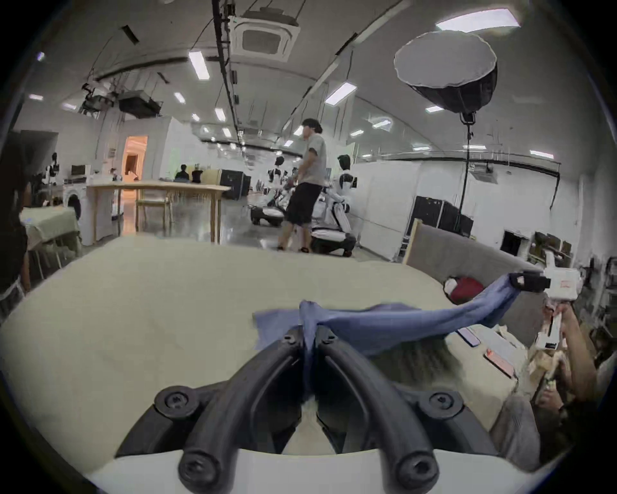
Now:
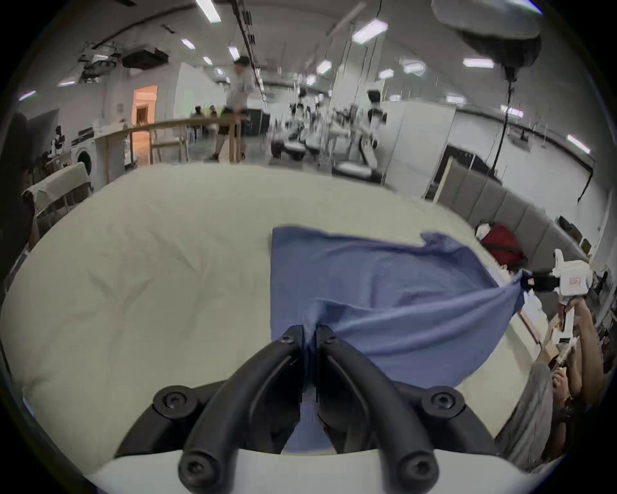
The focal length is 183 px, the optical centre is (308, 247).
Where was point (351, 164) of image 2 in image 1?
[326, 230]
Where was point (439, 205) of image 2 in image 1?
[408, 267]
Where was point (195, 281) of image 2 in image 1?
[196, 369]
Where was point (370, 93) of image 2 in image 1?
[341, 158]
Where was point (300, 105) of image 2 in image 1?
[277, 172]
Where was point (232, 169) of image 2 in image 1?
[214, 250]
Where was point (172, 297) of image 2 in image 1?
[179, 380]
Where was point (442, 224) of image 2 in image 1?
[409, 288]
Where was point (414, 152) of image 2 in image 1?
[385, 211]
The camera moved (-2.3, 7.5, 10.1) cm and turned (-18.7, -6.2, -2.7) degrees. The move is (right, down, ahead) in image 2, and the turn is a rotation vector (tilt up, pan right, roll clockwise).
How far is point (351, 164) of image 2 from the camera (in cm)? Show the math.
Same point in image 1: (326, 230)
Lens distortion: too large to triangulate
Depth ≈ 231.8 cm
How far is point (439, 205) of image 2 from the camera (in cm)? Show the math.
Same point in image 1: (408, 267)
Lens distortion: too large to triangulate
Depth ≈ 108.0 cm
